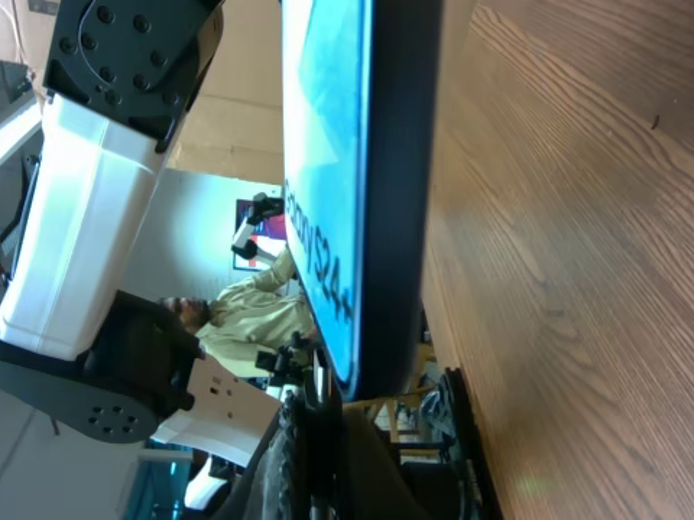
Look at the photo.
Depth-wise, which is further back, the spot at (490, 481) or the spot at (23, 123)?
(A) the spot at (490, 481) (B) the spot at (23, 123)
B
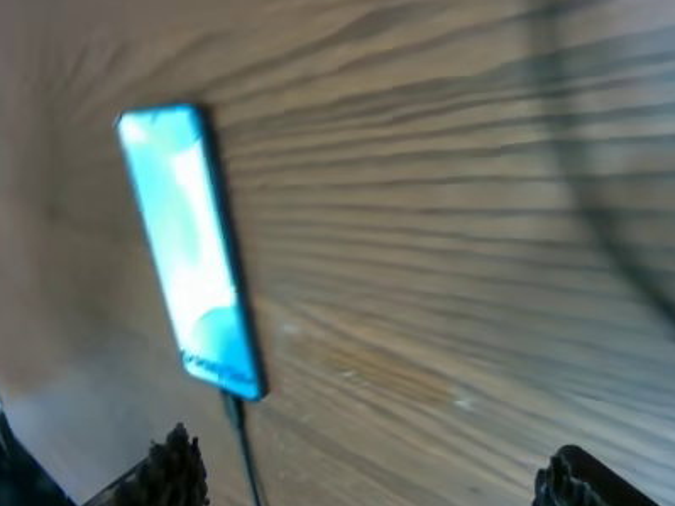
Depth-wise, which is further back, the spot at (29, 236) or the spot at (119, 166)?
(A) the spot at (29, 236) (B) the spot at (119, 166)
A
